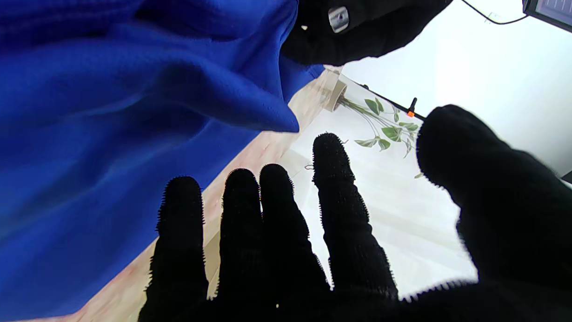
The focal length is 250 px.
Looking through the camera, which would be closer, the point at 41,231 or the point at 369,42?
the point at 41,231

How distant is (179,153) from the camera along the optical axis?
190mm

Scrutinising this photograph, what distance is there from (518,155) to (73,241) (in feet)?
0.688

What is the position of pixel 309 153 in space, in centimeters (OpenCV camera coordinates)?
(7.0, -2.3, 75.3)

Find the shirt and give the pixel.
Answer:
[86,134]

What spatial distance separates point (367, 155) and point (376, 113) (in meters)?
0.305

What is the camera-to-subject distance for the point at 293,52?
8.28 inches

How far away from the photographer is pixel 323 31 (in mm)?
196

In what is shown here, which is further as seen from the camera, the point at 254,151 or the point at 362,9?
the point at 254,151

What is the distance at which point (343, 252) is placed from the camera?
0.286 ft

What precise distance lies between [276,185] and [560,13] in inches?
29.53

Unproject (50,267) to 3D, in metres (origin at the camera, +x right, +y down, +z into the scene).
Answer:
(-0.136, 0.062, 0.148)

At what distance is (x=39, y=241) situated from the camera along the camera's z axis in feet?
0.444

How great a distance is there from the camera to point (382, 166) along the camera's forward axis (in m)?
0.791

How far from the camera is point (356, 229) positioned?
0.300ft

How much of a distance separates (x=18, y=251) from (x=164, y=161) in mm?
85

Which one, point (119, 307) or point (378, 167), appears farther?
point (378, 167)

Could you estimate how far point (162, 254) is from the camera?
0.090 m
